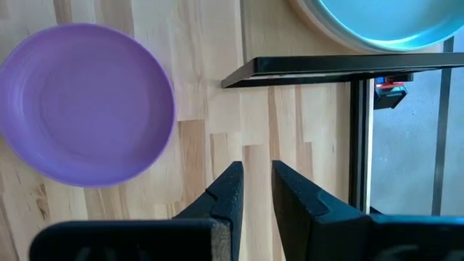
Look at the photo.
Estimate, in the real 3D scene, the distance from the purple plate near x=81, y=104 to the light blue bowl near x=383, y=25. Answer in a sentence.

distance from the purple plate near x=81, y=104 to the light blue bowl near x=383, y=25 is roughly 33.9 cm

